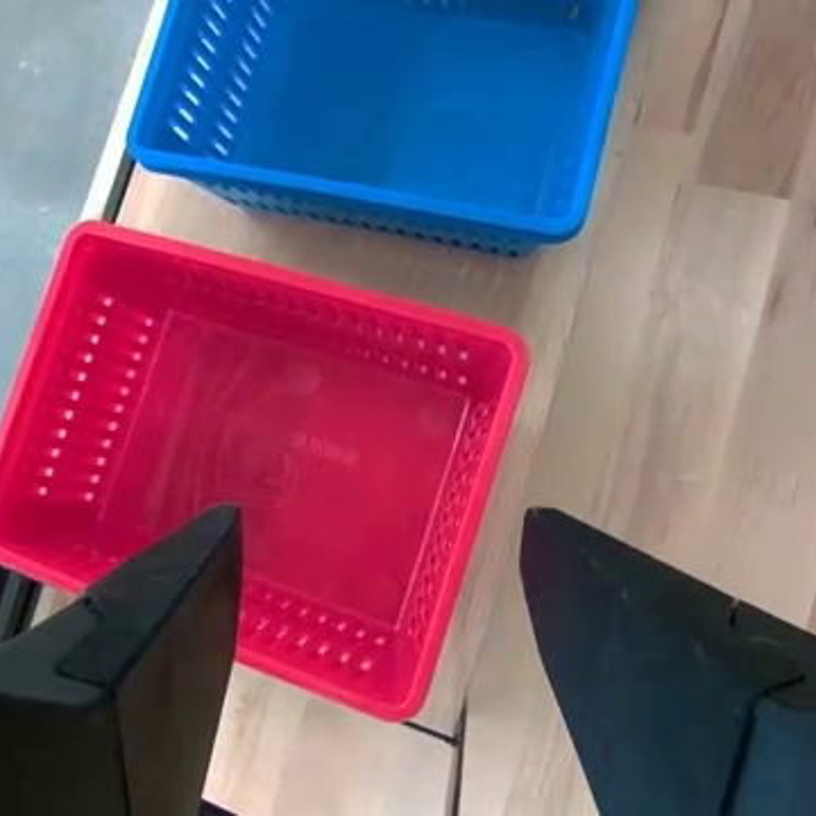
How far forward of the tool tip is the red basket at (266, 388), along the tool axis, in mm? 198
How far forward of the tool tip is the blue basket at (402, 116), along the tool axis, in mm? 256
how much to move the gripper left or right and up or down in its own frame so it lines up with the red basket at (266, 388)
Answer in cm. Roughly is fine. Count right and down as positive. [-4, 4]
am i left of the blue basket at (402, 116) yes
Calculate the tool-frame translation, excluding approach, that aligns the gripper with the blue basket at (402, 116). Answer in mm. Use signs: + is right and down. [21, -69]
